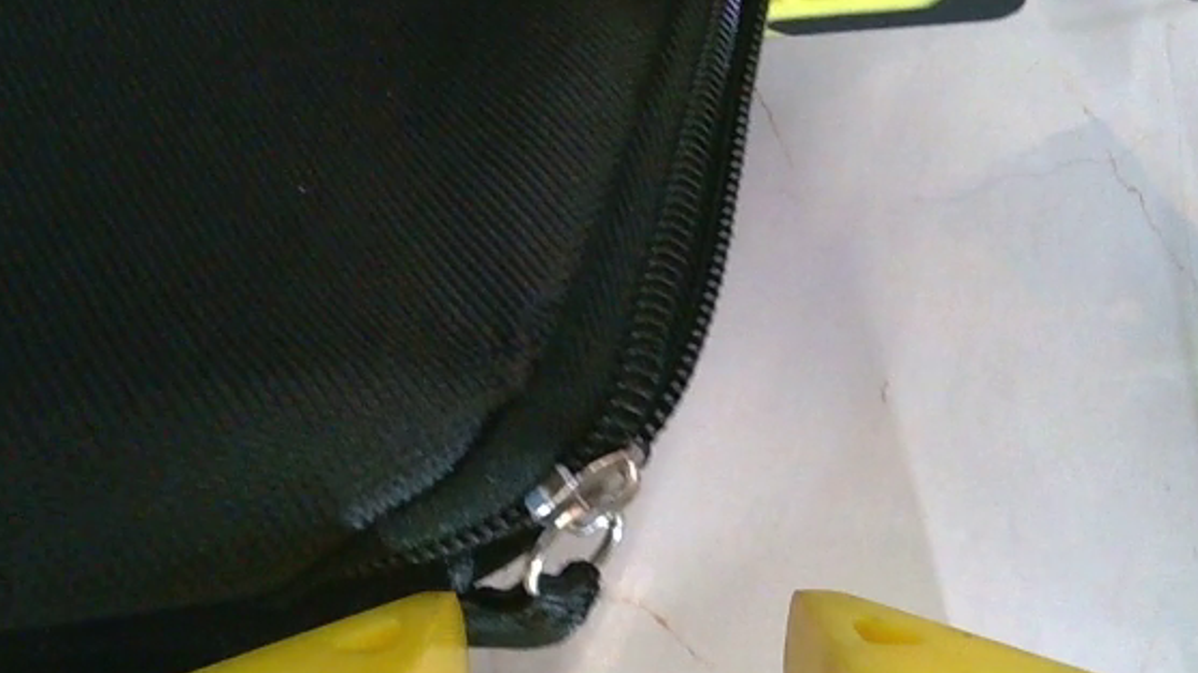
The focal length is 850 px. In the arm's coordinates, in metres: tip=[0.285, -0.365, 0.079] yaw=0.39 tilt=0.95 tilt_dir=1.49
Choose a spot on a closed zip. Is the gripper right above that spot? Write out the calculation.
Closed zip: pixel (708, 173)
Where the gripper would land: (433, 639)
Error right in the picture ≈ 0.003 m
Error up in the picture ≈ 0.053 m
Picture right, in the arm's axes = (cos(yaw), sin(yaw)) = (cos(0.39), sin(0.39)) = (0.925, 0.380)
Picture up, in the arm's axes = (-sin(yaw), cos(yaw)) = (-0.380, 0.925)
Move = error right * picture right + error up * picture up = 0.003 * (0.925, 0.380) + 0.053 * (-0.380, 0.925) = (-0.017, 0.050) m
Goal = tip + move = (0.285, -0.365) + (-0.017, 0.050) = (0.268, -0.315) m
Distance to move = sqrt((-0.017)^2 + 0.050^2) = 0.053 m
Lined up (within 0.02 m)? 0.053 >= 0.02, so no
